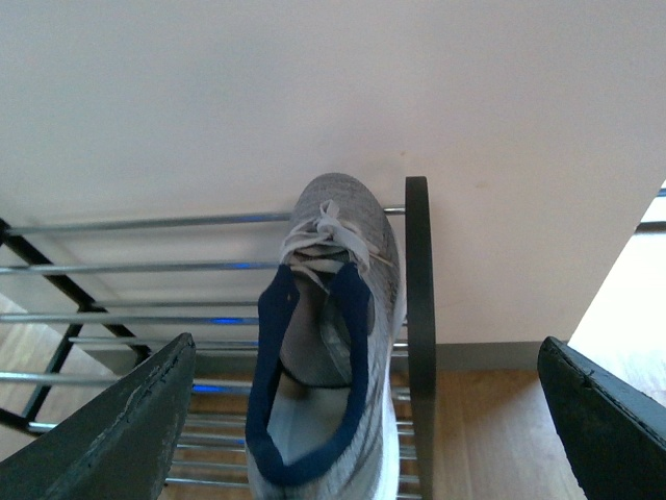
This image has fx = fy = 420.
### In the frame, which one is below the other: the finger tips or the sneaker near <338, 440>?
the sneaker near <338, 440>

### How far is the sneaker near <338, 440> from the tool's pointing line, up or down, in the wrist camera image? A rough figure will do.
down 3 inches

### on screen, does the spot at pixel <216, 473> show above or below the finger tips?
below

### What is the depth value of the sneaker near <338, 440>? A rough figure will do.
7 inches

